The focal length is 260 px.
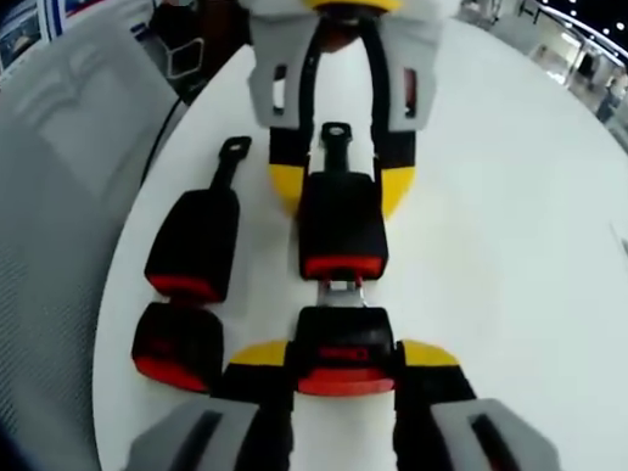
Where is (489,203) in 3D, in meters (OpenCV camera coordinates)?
(0.156, -0.028, 0.190)

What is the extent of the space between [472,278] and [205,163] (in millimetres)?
242

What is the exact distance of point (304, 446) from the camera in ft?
0.347

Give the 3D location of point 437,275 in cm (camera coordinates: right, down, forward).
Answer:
(8.2, 2.8, 15.7)

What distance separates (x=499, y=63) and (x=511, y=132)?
0.487 meters

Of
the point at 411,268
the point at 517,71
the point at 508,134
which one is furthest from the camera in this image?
the point at 517,71

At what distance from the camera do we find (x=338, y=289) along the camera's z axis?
0.485 feet

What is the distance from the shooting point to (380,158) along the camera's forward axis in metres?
0.136

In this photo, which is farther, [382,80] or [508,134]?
[508,134]

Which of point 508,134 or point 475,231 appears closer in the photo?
point 475,231

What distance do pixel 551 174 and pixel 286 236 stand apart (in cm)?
33.5

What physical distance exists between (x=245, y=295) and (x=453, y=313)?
5.23 inches

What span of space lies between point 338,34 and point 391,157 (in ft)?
0.257

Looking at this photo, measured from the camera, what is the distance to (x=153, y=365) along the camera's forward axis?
10.2 cm

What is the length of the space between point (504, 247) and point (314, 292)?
0.155m

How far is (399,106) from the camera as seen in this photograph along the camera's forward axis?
11.5cm

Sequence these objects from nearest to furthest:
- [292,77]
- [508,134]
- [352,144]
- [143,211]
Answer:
[292,77] → [143,211] → [352,144] → [508,134]

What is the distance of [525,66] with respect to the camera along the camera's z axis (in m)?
0.550

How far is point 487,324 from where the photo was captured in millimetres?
136

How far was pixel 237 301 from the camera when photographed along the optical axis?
0.151 metres

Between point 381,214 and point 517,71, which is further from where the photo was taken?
point 517,71

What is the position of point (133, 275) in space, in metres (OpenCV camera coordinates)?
(-0.138, 0.031, 0.159)

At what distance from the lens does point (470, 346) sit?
130 millimetres
